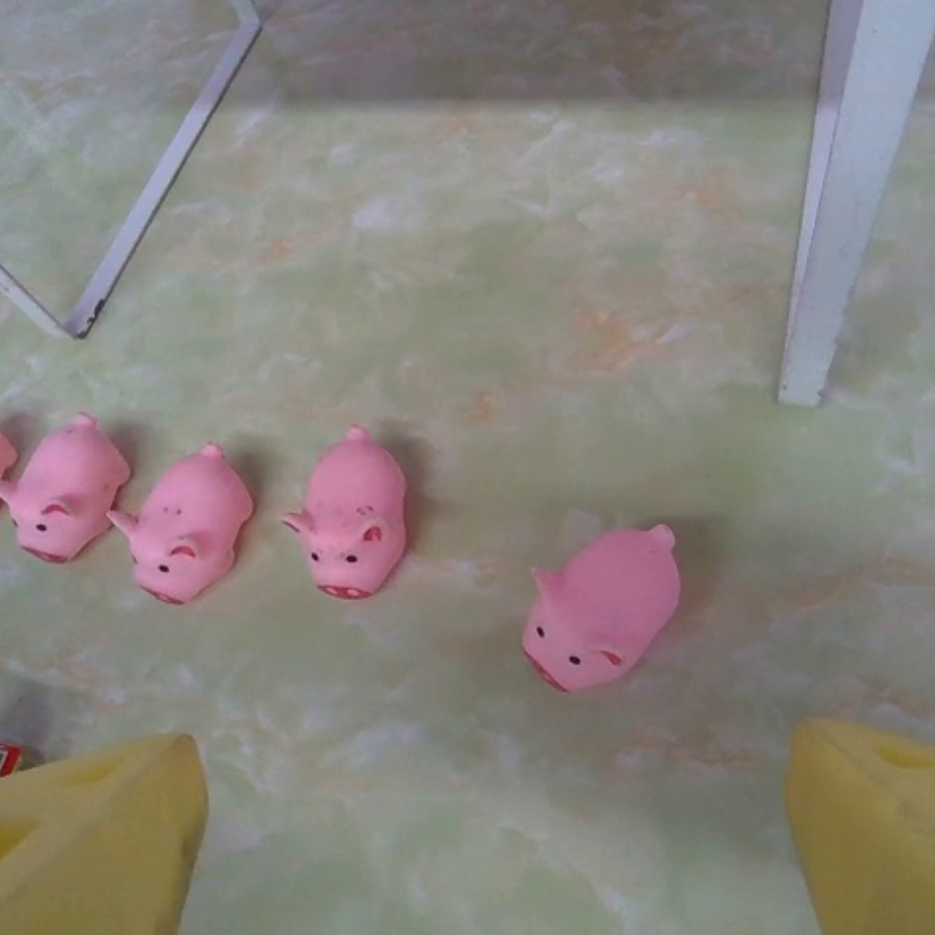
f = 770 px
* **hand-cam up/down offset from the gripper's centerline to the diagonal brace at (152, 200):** up by 3.5 centimeters
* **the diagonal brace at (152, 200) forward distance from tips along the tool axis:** 29.5 centimeters
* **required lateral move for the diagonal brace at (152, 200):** left
